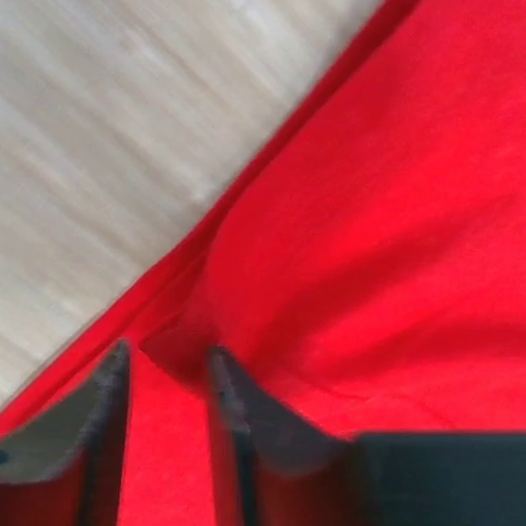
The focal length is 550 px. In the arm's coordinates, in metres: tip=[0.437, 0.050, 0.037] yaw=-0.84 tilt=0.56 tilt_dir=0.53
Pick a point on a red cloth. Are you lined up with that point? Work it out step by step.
Red cloth: pixel (415, 265)
Going straight down, the gripper lands at: (164, 328)
Error right in the picture ≈ 0.078 m
Error up in the picture ≈ 0.018 m
Picture right, in the arm's axes = (cos(yaw), sin(yaw)) = (cos(-0.84), sin(-0.84)) = (0.667, -0.745)
Picture up, in the arm's axes = (-sin(yaw), cos(yaw)) = (0.745, 0.667)
Move = error right * picture right + error up * picture up = 0.078 * (0.667, -0.745) + 0.018 * (0.745, 0.667) = (0.065, -0.046) m
Goal = tip + move = (0.437, 0.050) + (0.065, -0.046) = (0.502, 0.004) m
Length of the move = sqrt(0.065^2 + (-0.046)^2) = 0.080 m
Lined up (within 0.02 m)? 0.080 >= 0.02, so no
